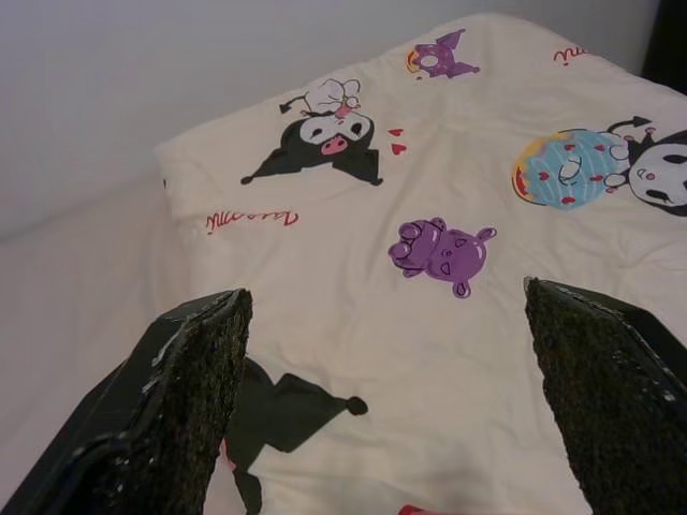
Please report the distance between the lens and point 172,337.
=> 73 mm or so.
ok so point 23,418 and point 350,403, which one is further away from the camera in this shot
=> I'd go with point 23,418.
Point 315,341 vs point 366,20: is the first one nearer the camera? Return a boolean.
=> True
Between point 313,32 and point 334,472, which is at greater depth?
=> The farther one is point 313,32.
